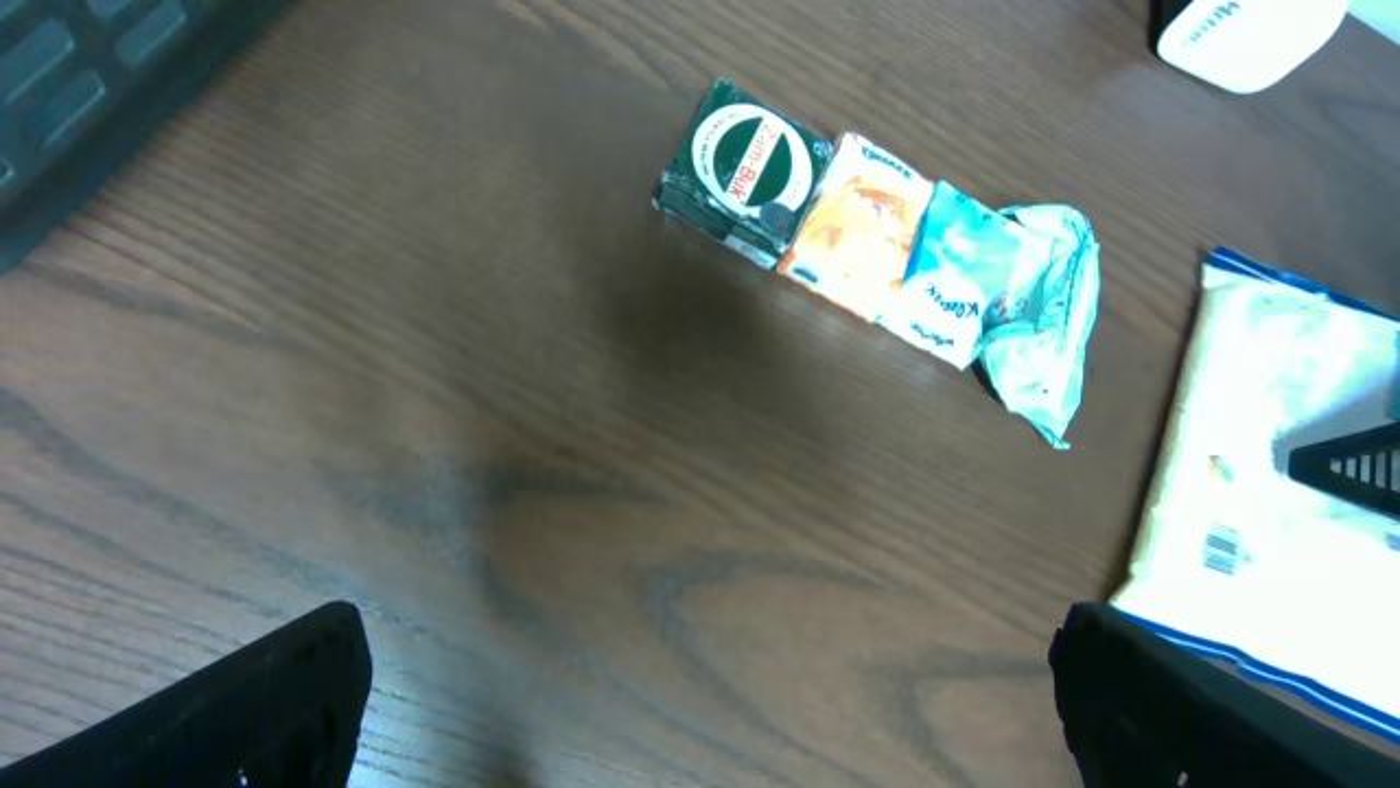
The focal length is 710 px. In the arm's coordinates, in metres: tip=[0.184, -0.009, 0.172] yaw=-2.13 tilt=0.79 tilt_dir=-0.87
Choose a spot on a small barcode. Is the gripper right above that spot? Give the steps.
Small barcode: pixel (1221, 543)
Where the gripper would land: (555, 617)
Gap right in the image ~ 0.319 m
Gap up in the image ~ 0.035 m
Image right, in the arm's axes = (cos(yaw), sin(yaw)) = (cos(-2.13), sin(-2.13)) = (-0.531, -0.848)
Image up, in the arm's axes = (-sin(yaw), cos(yaw)) = (0.848, -0.531)
Move = gap right * image right + gap up * image up = 0.319 * (-0.531, -0.848) + 0.035 * (0.848, -0.531) = (-0.140, -0.289) m
Target = tip + move = (0.184, -0.009) + (-0.140, -0.289) = (0.044, -0.298) m
Distance to move = sqrt((-0.140)**2 + (-0.289)**2) = 0.321 m
Lined up (within 0.02 m)? 0.321 >= 0.02, so no
